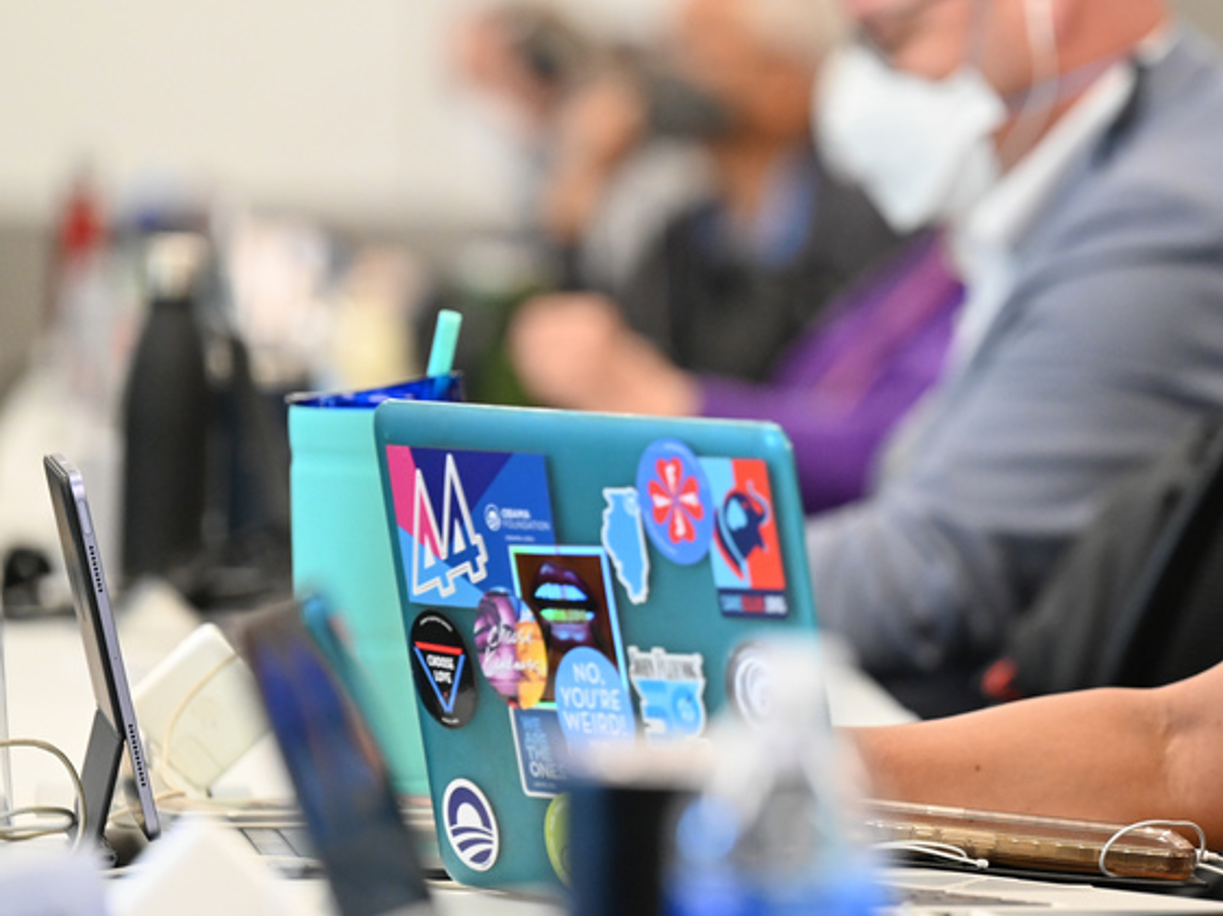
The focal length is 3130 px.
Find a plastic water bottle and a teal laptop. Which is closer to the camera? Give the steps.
Plastic water bottle: at (166, 416), depth ≈ 228.2 cm
Teal laptop: at (575, 601), depth ≈ 138.3 cm
Comparison: 138.3 < 228.2
Closer to the camera: teal laptop
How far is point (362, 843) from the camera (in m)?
1.160
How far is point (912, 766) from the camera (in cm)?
153.1
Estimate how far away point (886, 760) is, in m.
1.522
